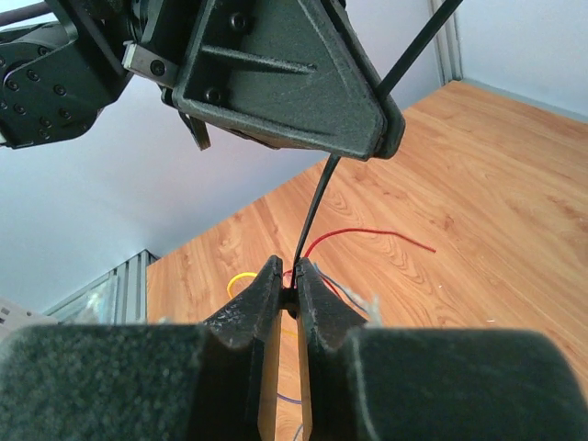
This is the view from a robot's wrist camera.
more remote of the point at (228, 24) and the point at (563, 114): point at (563, 114)
the point at (265, 153) vs the point at (521, 183) farther: point at (265, 153)
the point at (167, 53) camera range (millimetres): 143
d(the point at (228, 24), the point at (160, 332)) (millimetres): 134
camera depth of the point at (160, 332) (millimetres): 33
dist the point at (167, 53) to the point at (563, 114) (millimetres): 597
camera depth of the point at (107, 124) (millimetres): 584
